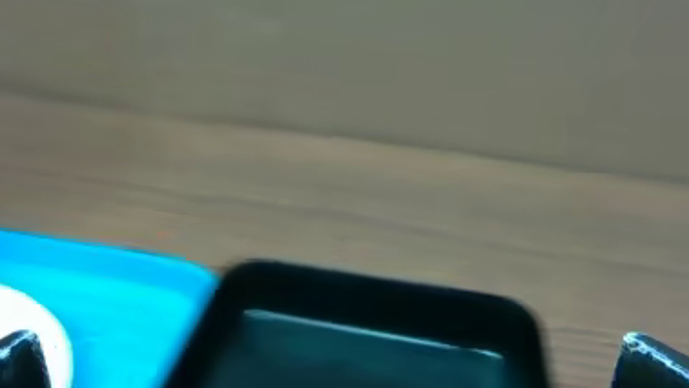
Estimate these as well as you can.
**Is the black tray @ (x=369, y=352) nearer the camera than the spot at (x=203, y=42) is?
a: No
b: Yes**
b: Yes

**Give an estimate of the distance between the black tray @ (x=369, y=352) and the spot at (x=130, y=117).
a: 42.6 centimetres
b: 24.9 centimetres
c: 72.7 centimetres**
a: 42.6 centimetres

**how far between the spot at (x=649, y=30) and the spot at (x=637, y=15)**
1.9 centimetres

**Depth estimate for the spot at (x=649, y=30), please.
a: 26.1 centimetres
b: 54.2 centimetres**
b: 54.2 centimetres

